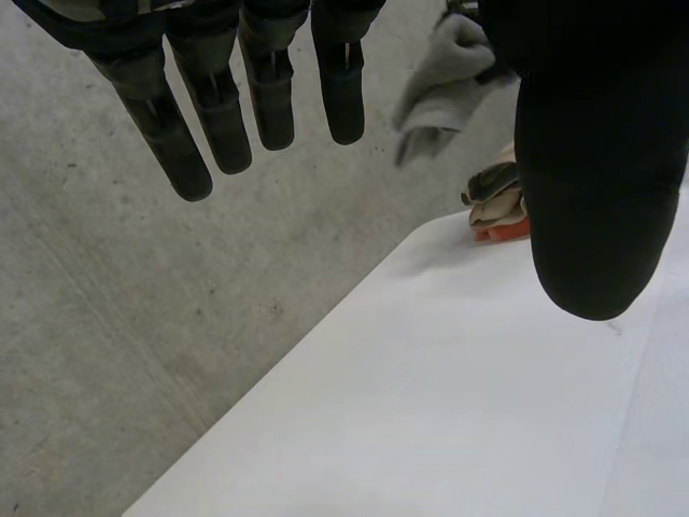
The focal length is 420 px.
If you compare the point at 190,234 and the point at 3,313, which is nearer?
the point at 3,313

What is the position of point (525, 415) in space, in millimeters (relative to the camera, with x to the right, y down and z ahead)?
(147, 125, 343)

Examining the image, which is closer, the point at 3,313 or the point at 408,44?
the point at 3,313

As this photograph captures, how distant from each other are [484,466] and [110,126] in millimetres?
652

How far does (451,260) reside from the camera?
706 millimetres

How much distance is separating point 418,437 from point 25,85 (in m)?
0.660

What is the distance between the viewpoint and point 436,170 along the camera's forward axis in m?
1.099

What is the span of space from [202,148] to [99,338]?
338 mm

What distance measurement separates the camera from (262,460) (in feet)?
1.598

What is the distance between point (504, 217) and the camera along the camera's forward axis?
2.042 ft

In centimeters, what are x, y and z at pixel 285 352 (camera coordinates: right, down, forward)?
(-10.6, 16.0, 74.9)

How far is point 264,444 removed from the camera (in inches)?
20.29

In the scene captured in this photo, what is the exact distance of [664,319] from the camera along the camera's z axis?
351 millimetres

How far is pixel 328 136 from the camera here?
88.4cm

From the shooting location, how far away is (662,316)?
356 millimetres

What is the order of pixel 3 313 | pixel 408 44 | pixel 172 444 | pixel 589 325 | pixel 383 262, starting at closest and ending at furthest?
pixel 589 325
pixel 3 313
pixel 172 444
pixel 383 262
pixel 408 44

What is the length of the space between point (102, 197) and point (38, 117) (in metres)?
0.128

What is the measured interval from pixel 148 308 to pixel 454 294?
0.444 metres

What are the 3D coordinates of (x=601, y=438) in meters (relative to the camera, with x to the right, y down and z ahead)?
(0.177, 0.122, 0.290)

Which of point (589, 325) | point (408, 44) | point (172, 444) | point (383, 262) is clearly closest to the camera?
point (589, 325)

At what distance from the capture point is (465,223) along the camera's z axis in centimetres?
83.7

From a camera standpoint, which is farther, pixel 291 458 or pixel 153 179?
pixel 153 179

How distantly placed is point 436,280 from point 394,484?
0.371 metres
